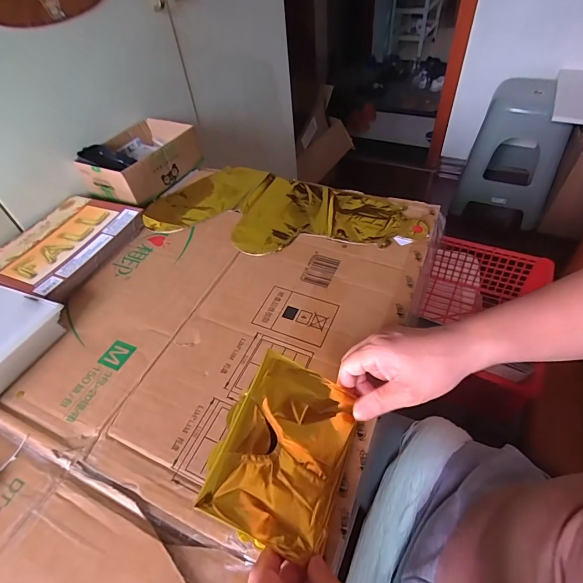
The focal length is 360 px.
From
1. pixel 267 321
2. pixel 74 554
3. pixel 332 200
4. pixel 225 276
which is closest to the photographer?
pixel 74 554

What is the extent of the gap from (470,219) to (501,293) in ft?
3.63

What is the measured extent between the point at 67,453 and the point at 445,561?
37.1 cm

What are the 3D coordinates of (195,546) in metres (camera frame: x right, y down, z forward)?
(-0.079, 0.209, 0.292)

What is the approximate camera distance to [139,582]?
0.27 m

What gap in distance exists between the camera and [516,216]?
5.988 ft

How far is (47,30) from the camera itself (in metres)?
0.55

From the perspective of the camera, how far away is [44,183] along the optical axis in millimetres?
627

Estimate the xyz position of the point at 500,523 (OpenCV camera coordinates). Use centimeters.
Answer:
(18.1, 20.2, 30.8)

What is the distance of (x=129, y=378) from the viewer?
0.39 metres

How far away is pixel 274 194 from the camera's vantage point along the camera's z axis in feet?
1.94

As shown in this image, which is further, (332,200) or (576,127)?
(576,127)

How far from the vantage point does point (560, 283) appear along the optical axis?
32.0 centimetres

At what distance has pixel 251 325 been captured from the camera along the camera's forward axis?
0.43 metres

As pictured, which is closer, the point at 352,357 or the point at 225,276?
the point at 352,357

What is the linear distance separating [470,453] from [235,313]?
0.37 meters

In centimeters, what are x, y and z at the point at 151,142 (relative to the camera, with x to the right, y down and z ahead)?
(-29.1, -31.0, 73.6)

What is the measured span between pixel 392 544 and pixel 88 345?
0.45 meters

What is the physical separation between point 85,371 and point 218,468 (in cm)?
23.5

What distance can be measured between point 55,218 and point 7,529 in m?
0.47

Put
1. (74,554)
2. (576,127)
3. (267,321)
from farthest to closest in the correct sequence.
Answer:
(576,127), (267,321), (74,554)

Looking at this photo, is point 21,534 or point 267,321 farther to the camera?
point 267,321

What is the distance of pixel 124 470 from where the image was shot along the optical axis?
33.0cm
